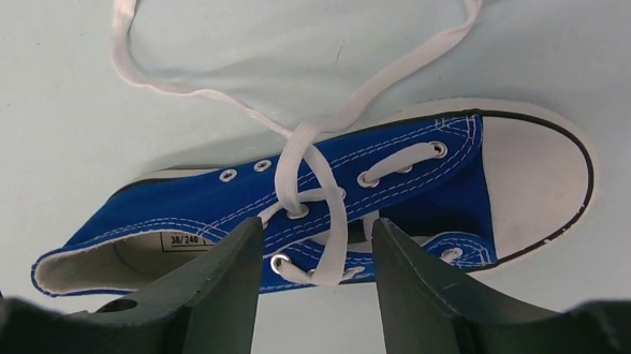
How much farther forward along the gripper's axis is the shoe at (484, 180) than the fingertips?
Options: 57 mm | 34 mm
34 mm

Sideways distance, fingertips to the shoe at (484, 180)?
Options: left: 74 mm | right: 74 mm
right: 74 mm

